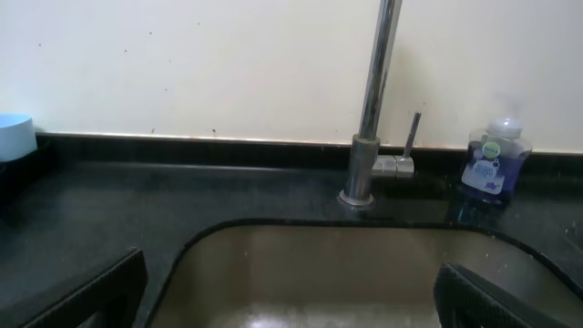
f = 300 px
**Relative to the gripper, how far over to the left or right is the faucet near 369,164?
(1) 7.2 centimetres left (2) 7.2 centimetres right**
(2) 7.2 centimetres right

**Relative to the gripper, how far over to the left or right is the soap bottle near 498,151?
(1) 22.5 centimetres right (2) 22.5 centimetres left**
(1) 22.5 centimetres right

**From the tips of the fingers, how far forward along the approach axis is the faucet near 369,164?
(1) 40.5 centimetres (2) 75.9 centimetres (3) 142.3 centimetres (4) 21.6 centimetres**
(4) 21.6 centimetres

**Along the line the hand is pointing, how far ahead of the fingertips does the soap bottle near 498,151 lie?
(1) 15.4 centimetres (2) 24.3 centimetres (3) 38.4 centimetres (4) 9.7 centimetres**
(2) 24.3 centimetres

